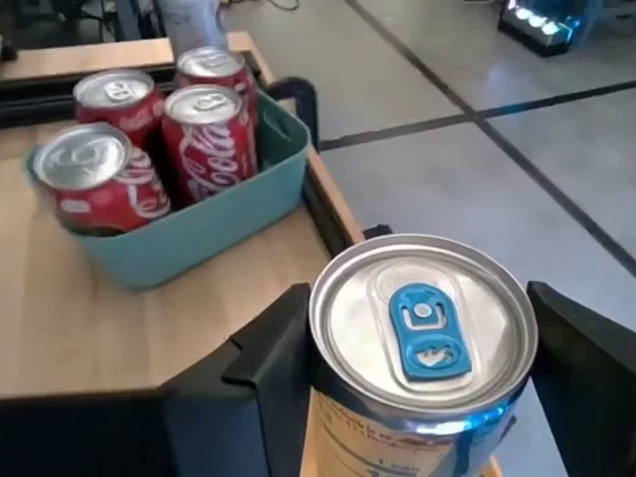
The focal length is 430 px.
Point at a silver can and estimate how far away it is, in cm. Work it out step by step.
Location: (424, 325)
Edge pixels: (322, 355), (534, 355)
Apparent size = 534 - 322 = 212 px
True size ≈ 4.4 cm
Distance = focal length × true size / apparent size = 430 × 4.4 / 212 = 8.9 cm
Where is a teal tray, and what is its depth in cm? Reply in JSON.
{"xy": [147, 256], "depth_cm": 32.2}
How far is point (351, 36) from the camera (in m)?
2.725
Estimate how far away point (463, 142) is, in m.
2.035
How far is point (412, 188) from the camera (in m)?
1.768
